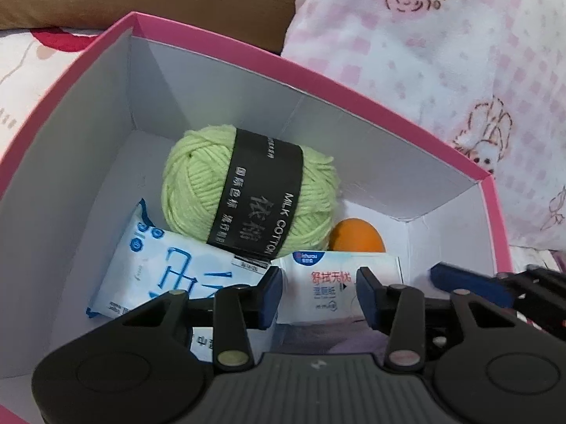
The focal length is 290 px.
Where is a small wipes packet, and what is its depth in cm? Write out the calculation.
Position in the image: (333, 285)
Endpoints: (337, 251), (340, 322)
Size in pixels = sqrt((340 - 337)**2 + (322 - 251)**2) = 71 px
Physical size ~ 4.3 cm
Depth = focal length * physical size / size in pixels = 290 * 4.3 / 71 = 17.6 cm
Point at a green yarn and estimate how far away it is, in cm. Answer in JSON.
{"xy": [196, 187], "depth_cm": 14.4}
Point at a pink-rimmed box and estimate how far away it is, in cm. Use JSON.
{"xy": [496, 216], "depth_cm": 19.6}
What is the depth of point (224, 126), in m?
0.16
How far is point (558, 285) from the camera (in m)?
0.12
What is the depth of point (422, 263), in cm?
25.5
